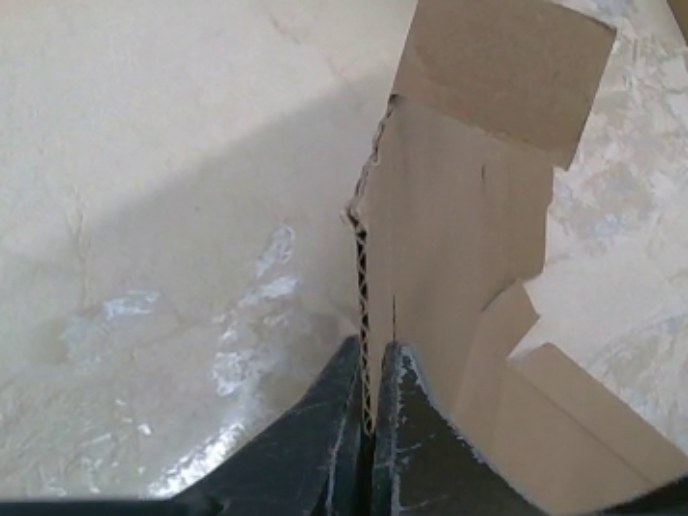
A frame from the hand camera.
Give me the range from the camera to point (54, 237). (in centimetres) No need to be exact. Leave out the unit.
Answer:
36
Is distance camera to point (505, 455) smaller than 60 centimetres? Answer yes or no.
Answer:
Yes
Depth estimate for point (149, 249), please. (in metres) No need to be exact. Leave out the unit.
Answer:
0.37
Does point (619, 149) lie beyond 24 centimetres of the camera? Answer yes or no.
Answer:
Yes
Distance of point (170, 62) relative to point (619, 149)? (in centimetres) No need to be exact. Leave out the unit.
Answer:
28
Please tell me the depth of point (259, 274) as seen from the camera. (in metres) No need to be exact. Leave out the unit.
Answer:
0.38
